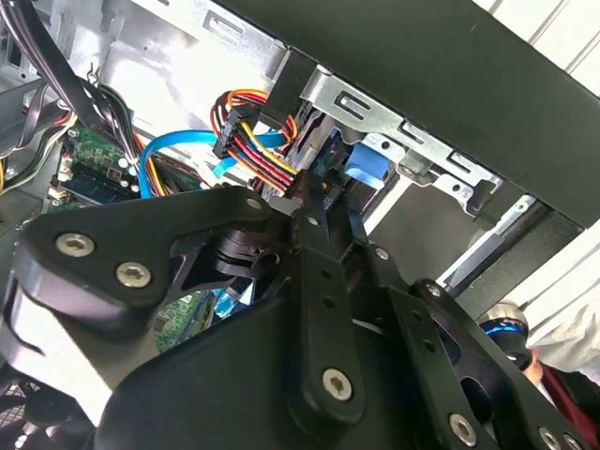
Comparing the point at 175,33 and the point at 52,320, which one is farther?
the point at 175,33

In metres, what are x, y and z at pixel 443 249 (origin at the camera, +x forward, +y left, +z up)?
(0.183, -0.072, -0.013)

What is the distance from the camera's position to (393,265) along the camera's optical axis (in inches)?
4.78

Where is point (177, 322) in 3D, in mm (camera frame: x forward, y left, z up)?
(407, 132, -109)

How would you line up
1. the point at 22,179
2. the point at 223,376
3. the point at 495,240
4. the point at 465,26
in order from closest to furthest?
1. the point at 223,376
2. the point at 465,26
3. the point at 495,240
4. the point at 22,179

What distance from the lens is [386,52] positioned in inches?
4.32

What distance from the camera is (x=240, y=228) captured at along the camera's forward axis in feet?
0.331

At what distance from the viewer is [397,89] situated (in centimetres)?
11.5

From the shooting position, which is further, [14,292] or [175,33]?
[175,33]

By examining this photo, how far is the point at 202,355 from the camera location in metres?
0.064

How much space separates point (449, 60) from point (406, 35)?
0.051ft

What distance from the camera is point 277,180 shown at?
154 millimetres

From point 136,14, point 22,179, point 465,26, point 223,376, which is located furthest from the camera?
point 22,179

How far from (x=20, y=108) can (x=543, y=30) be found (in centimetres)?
35.1

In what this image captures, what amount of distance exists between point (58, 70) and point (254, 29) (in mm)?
107

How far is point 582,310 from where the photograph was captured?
0.660 meters

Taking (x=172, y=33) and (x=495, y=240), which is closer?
(x=495, y=240)

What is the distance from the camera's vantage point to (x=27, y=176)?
0.995 feet

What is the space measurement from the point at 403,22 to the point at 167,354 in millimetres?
104

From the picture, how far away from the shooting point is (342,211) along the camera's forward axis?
0.475 feet

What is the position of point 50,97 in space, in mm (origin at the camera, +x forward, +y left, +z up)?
(237, 160, 81)

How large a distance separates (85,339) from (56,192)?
11.24 inches

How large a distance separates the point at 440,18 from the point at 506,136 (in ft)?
0.148
